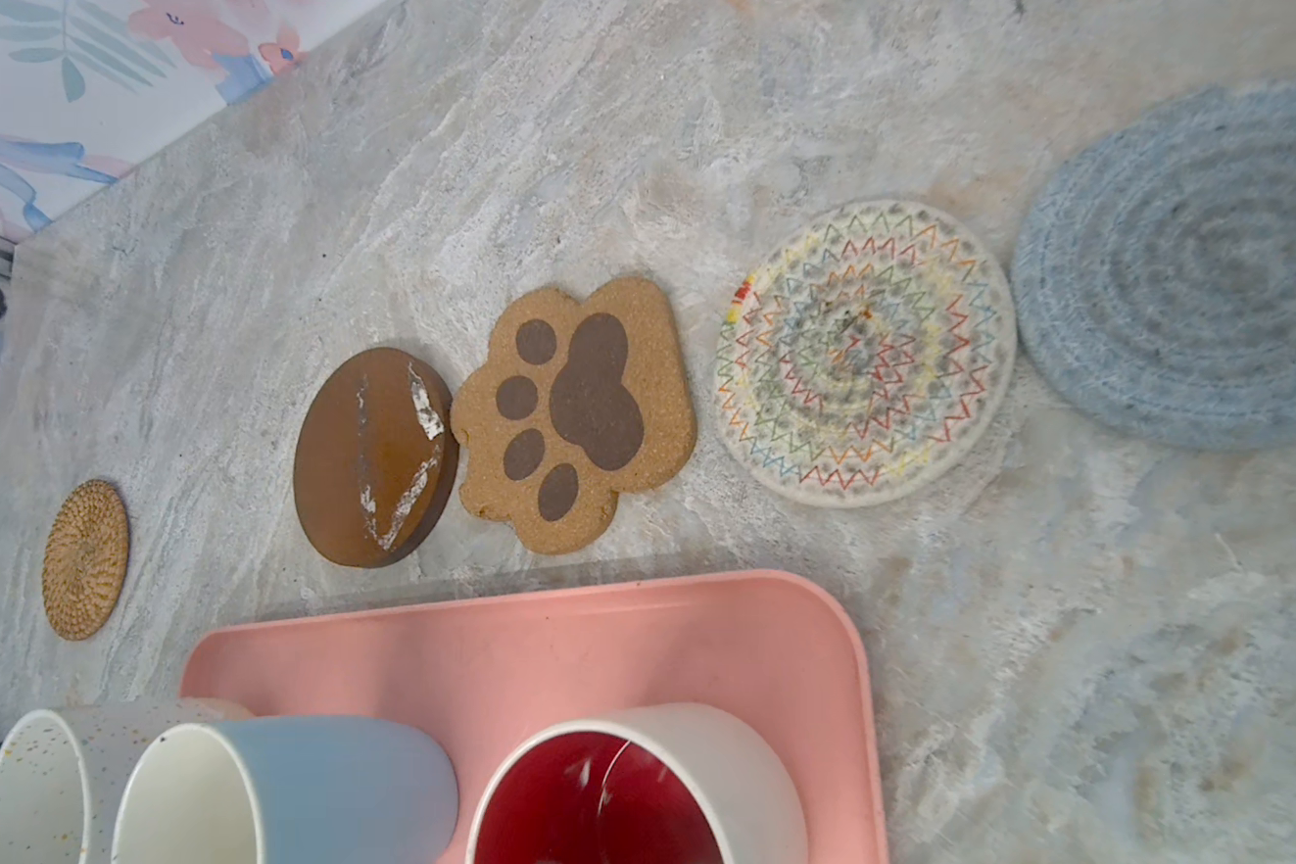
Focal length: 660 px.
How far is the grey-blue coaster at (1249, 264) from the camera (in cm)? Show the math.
Real size ≈ 10.4 cm
Edges: (1236, 89), (1265, 445)
Apparent size = sqrt((1265 - 1236)^2 + (445 - 89)^2) = 357 px
Distance = focal length * real size / apparent size = 660 * 10.4 / 357 = 19.2 cm
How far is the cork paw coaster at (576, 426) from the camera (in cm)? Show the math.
Real size ≈ 11.6 cm
Edges: (554, 289), (589, 542)
Apparent size = sqrt((589 - 554)^2 + (542 - 289)^2) = 255 px
Distance = focal length * real size / apparent size = 660 * 11.6 / 255 = 30.0 cm
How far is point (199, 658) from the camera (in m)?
0.386
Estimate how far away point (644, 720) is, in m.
0.190
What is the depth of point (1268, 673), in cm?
18.2
